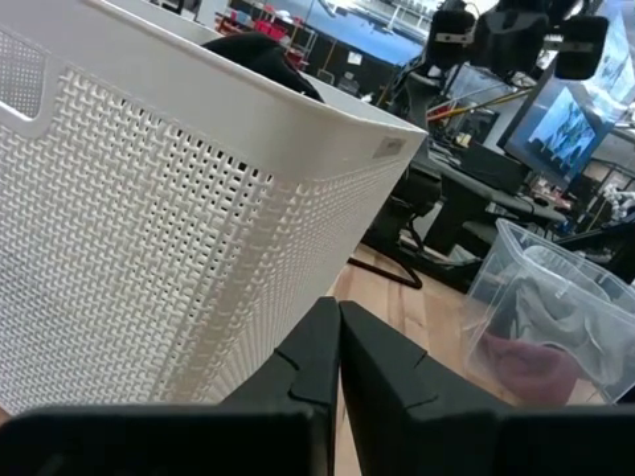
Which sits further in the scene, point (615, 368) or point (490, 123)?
point (490, 123)

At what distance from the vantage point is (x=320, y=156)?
0.487 feet

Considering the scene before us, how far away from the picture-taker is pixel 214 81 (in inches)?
5.33

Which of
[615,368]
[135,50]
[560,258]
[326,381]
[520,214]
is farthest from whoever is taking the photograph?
[520,214]

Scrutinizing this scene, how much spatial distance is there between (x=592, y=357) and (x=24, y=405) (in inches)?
17.41

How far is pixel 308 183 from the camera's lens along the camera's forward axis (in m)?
0.15

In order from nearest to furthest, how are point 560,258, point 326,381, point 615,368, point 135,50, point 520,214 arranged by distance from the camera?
point 326,381, point 135,50, point 615,368, point 560,258, point 520,214

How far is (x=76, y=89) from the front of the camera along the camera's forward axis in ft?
0.48

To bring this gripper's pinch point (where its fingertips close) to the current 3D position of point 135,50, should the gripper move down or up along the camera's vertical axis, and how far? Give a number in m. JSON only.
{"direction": "up", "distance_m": 0.081}

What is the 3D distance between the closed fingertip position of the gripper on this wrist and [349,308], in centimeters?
1.2

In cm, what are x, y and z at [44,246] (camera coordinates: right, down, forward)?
(-11.2, 0.4, 17.0)

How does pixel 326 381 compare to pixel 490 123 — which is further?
pixel 490 123

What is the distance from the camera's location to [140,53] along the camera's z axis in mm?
136

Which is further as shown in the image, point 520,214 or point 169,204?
point 520,214

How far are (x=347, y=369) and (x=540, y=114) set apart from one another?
3.411ft

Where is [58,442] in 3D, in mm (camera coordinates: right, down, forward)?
(-22, 17, 34)

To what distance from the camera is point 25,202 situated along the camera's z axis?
165mm

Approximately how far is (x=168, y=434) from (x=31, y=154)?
0.17m

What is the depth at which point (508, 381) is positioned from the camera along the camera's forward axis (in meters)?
0.44

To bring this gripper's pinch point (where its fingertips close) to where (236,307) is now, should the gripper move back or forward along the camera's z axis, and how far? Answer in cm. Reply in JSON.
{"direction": "forward", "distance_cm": 5.2}

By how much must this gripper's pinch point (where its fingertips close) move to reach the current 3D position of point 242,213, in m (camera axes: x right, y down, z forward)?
(-0.032, -0.029, 0.041)

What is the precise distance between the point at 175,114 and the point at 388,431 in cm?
12.0

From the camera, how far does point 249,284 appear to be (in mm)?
160

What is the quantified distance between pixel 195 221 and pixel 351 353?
90 mm

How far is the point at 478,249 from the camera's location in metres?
0.83

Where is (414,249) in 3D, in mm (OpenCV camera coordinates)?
(155, 18, 698)

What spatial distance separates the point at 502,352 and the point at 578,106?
2.884 ft
